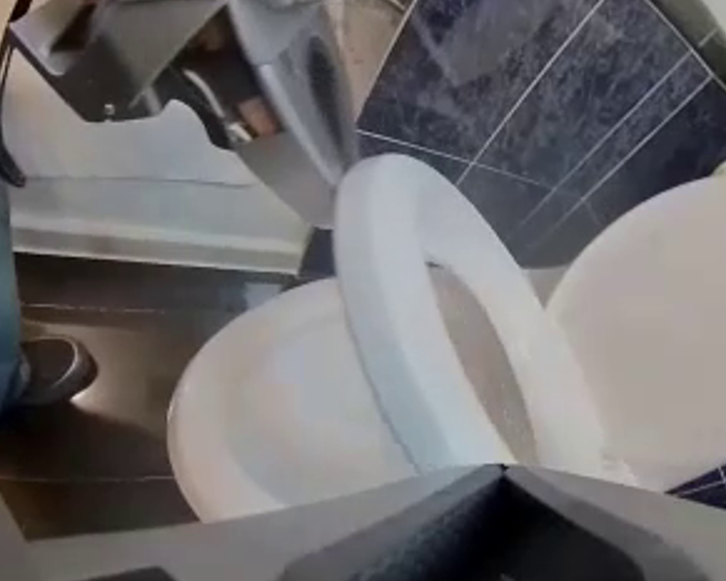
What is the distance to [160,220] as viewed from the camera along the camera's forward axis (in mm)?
762

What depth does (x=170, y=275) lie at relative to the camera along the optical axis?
836 mm

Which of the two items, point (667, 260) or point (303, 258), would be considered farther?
point (303, 258)

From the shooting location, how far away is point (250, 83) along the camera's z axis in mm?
134

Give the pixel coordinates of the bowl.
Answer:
[243, 410]

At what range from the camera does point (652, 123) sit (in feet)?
1.86

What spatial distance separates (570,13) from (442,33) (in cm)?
19.0

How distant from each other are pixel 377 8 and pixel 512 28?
18.9cm

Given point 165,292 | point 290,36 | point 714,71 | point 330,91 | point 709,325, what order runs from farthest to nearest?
point 165,292, point 714,71, point 709,325, point 330,91, point 290,36

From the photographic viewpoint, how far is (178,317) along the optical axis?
0.82m

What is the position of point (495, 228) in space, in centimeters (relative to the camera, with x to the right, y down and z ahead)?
(30.7, -15.0, 85.0)

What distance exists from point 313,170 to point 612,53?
1.938ft

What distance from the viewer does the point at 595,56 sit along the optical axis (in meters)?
0.45

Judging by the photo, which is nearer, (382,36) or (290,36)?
(290,36)

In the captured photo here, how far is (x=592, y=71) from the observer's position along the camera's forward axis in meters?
0.48

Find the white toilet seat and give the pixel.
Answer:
[415, 288]

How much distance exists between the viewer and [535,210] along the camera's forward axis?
0.81 m

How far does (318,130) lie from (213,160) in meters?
0.56

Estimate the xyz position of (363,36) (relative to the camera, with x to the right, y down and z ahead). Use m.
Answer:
(-0.020, -0.338, 0.462)
